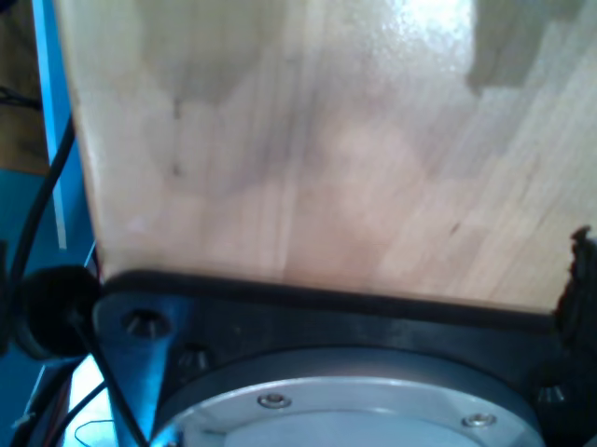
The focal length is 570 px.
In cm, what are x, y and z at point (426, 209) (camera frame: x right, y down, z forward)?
(2.8, -0.4, 12.2)

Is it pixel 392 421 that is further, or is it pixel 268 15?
pixel 392 421

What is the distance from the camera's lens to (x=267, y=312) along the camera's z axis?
0.140m

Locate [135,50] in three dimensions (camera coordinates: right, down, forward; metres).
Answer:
(-0.028, -0.031, 0.100)

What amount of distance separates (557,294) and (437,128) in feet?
0.198

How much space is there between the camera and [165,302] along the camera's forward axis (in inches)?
5.47

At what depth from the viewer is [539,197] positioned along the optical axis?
11.9cm

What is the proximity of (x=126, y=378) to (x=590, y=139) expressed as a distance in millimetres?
132

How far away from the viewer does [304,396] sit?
14.2 cm

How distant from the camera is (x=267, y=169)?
0.117m

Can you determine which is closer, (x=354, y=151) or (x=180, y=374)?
(x=354, y=151)

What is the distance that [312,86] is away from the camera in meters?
0.103

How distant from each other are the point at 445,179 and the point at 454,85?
0.071 feet

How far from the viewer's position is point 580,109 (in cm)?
10.4

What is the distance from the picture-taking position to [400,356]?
0.454ft

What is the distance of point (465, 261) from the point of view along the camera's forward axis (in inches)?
5.24

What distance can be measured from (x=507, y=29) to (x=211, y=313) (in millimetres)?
91

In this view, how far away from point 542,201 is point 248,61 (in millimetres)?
67

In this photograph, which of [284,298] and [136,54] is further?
[284,298]

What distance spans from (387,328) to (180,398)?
2.22 inches

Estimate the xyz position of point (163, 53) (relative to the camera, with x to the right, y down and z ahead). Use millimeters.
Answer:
(-23, -30, 100)
